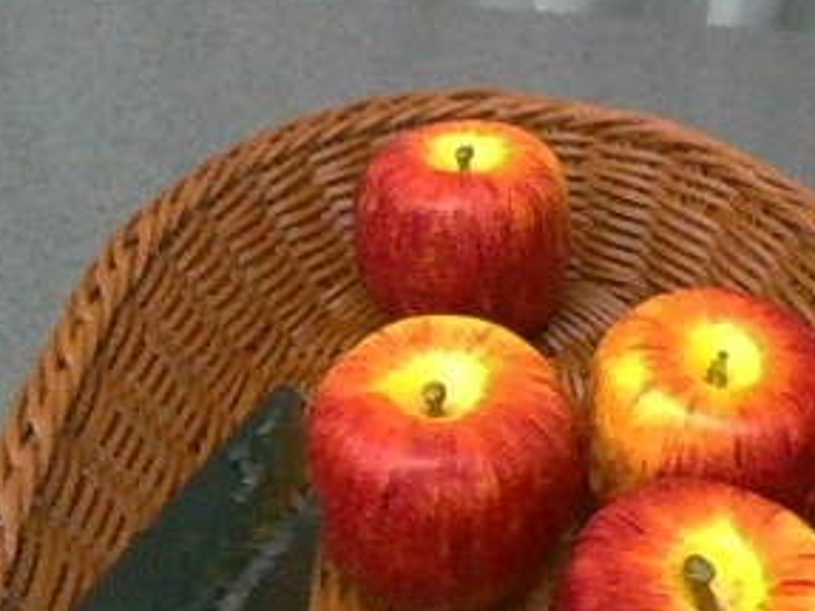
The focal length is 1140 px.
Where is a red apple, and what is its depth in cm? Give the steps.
Pixel: (458, 200)
Opposite edges: (357, 208), (568, 235)
Span in the image = sqrt((568 - 357)^2 + (235 - 208)^2) = 213 px
Actual span: about 6.5 cm
Depth = focal length * actual span / span in the image = 1140 * 6.5 / 213 = 34.8 cm
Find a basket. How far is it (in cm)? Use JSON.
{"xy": [225, 296], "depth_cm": 36.2}
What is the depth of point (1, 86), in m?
0.55
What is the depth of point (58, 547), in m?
0.26
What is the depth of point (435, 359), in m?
0.29
